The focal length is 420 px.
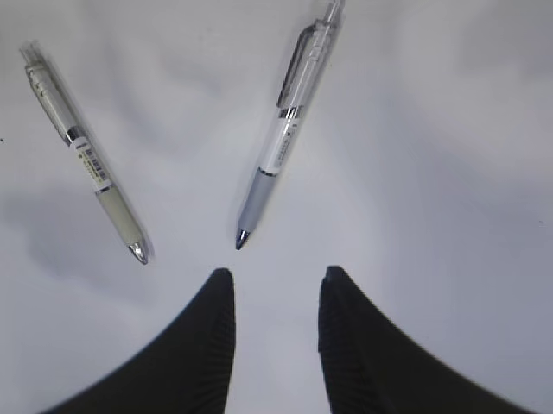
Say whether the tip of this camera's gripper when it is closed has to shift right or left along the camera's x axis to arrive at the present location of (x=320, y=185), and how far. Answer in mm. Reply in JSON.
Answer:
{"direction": "right", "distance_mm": 26}

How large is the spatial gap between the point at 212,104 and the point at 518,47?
155 mm

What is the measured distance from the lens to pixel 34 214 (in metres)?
0.295

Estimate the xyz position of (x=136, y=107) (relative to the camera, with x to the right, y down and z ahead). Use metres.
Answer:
(-0.083, -0.049, 0.252)

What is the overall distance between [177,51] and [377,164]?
0.126 m

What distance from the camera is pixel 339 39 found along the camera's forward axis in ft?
0.705

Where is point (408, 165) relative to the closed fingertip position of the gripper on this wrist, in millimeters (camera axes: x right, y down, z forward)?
(70, -39, 104)

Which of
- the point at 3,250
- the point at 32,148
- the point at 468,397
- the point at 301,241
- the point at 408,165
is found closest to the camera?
the point at 468,397

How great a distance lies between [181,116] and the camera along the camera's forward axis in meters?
0.247

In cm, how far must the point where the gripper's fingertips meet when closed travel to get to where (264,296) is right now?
15.6

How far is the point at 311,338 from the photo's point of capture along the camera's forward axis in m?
0.273

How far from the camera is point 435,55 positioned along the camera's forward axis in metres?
0.207

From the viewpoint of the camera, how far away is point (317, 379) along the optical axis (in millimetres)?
282

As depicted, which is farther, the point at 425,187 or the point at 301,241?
the point at 301,241

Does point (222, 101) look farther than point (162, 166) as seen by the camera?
No

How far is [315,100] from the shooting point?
22.7 centimetres

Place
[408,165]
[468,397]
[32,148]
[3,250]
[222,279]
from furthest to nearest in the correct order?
[3,250] > [32,148] > [408,165] > [222,279] > [468,397]

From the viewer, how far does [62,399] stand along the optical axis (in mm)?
351

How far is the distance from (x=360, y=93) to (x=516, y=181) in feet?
0.295

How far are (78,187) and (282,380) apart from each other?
0.617ft

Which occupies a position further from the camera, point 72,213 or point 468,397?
point 72,213

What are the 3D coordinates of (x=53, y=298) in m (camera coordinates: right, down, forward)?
(-0.166, 0.080, 0.316)

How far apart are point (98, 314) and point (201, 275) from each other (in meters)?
0.093

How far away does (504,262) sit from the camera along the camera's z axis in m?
0.229

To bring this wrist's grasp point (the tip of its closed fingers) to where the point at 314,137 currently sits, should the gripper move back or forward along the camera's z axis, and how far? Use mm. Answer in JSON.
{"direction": "forward", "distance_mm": 111}

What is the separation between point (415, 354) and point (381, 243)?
170 millimetres

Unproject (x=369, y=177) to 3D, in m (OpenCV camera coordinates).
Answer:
(0.050, -0.007, 0.232)
